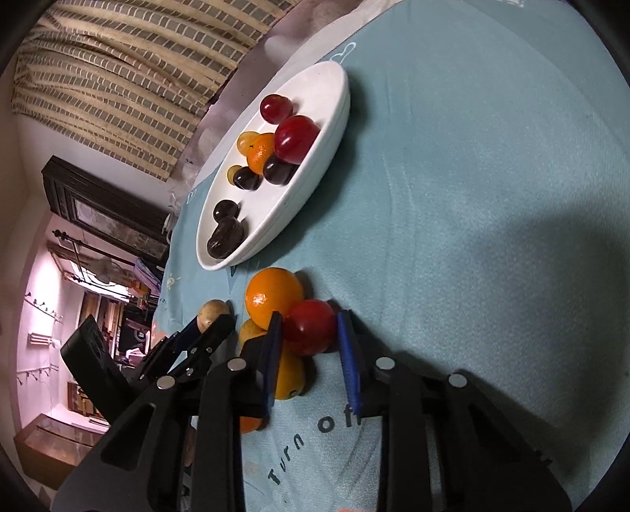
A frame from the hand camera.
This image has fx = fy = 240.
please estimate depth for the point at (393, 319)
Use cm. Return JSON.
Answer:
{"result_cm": 10.1}
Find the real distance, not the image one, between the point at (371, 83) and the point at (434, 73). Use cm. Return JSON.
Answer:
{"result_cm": 6.6}
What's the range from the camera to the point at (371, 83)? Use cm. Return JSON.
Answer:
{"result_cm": 15.4}
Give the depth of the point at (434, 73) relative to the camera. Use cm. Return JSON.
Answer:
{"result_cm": 10.1}
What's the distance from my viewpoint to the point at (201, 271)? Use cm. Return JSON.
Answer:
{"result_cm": 33.6}
